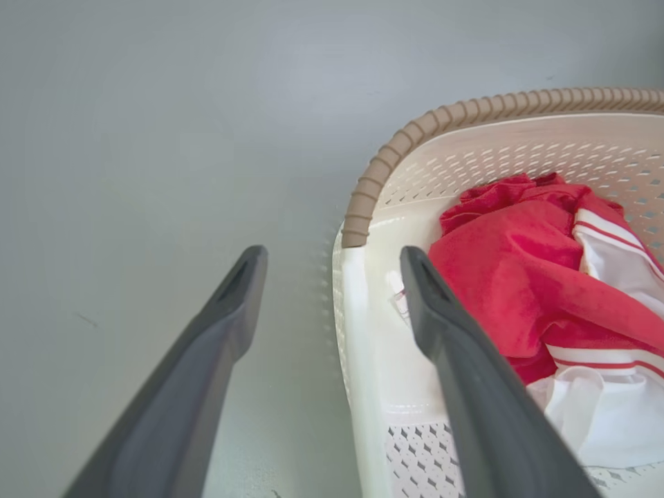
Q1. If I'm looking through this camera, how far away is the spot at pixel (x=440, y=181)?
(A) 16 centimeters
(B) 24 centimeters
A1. B

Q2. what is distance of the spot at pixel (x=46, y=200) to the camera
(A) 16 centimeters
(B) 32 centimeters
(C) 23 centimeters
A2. C

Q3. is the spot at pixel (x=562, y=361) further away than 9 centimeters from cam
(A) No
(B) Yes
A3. B

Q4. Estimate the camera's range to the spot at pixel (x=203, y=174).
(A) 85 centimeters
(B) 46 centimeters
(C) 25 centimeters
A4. C

